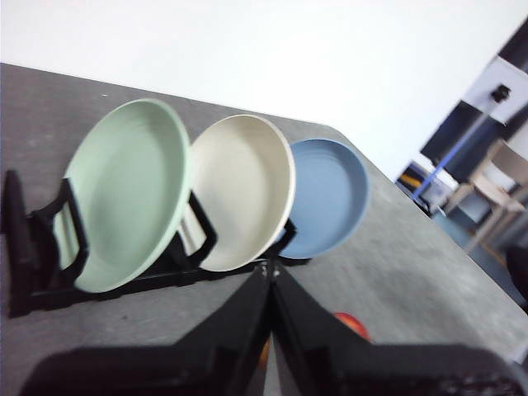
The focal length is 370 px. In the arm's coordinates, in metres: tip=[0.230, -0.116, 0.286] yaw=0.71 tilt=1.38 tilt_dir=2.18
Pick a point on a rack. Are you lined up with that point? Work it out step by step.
Rack: pixel (41, 285)
Spot straight below the gripper: below the picture
Gap right in the picture ~ -0.123 m
Gap up in the picture ~ 0.164 m
Picture right, in the arm's axes = (cos(yaw), sin(yaw)) = (cos(0.71), sin(0.71)) = (0.758, 0.652)
Picture up, in the arm's axes = (-sin(yaw), cos(yaw)) = (-0.652, 0.758)
Move = gap right * picture right + gap up * picture up = -0.123 * (0.758, 0.652) + 0.164 * (-0.652, 0.758) = (-0.200, 0.044) m
New position = tip + move = (0.230, -0.116) + (-0.200, 0.044) = (0.030, -0.072) m
Length of the move = sqrt((-0.200)**2 + 0.044**2) = 0.205 m
Lined up (within 0.02 m)? 0.205 >= 0.02, so no
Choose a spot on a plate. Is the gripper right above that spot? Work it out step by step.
Plate: pixel (129, 171)
Spot straight below the gripper: below the picture
Gap right in the picture ~ -0.094 m
Gap up in the picture ~ 0.268 m
Picture right, in the arm's axes = (cos(yaw), sin(yaw)) = (cos(0.71), sin(0.71)) = (0.758, 0.652)
Picture up, in the arm's axes = (-sin(yaw), cos(yaw)) = (-0.652, 0.758)
Move = gap right * picture right + gap up * picture up = -0.094 * (0.758, 0.652) + 0.268 * (-0.652, 0.758) = (-0.246, 0.142) m
New position = tip + move = (0.230, -0.116) + (-0.246, 0.142) = (-0.016, 0.026) m
Length of the move = sqrt((-0.246)**2 + 0.142**2) = 0.284 m
Lined up (within 0.02 m)? 0.284 >= 0.02, so no
